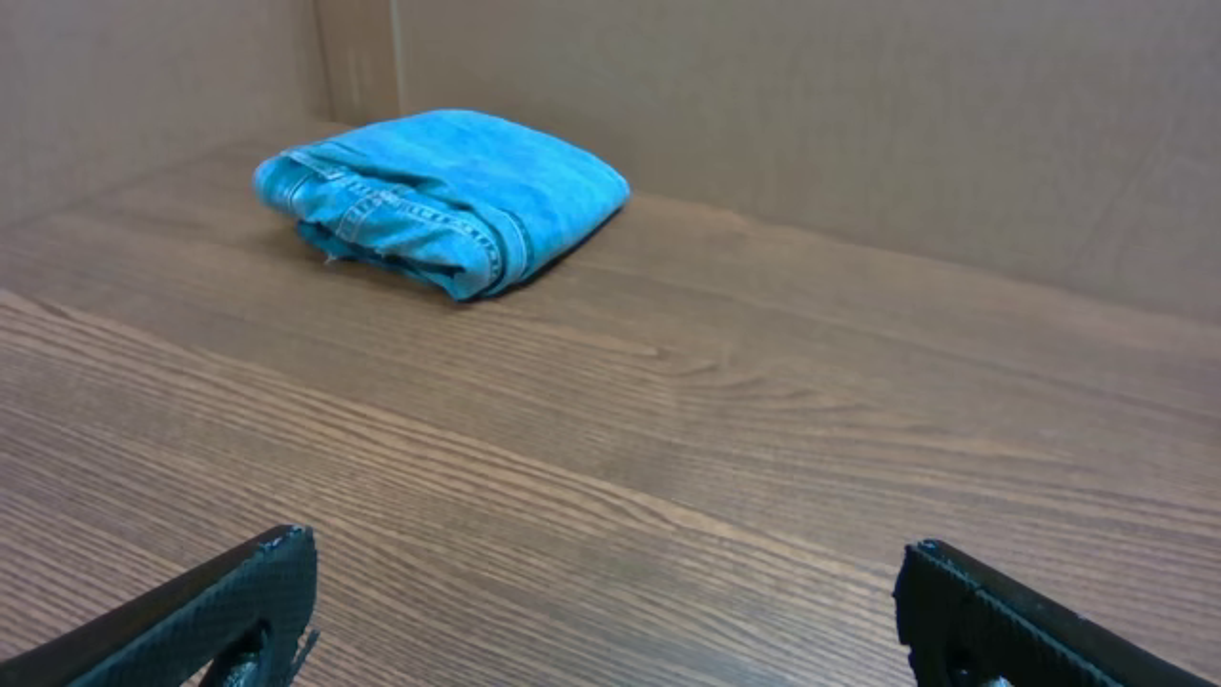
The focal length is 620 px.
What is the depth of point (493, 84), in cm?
61.6
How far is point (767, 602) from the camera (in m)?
0.270
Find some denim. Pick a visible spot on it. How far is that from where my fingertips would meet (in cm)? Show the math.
Where the fingertips would meet: pixel (607, 564), depth ≈ 9.5 cm
Denim: pixel (443, 193), depth ≈ 42.9 cm
Forward = object depth - fingertip depth = 42.9 - 9.5 = 33.4 cm
Right of the fingertips ≈ -11.7 cm
Down from the fingertips ≈ -13.9 cm
Distance = sqrt(forward^2 + right^2 + down^2) = sqrt(33.4^2 + (-11.7)^2 + (-13.9)^2) = 38.0 cm
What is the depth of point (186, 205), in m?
0.502
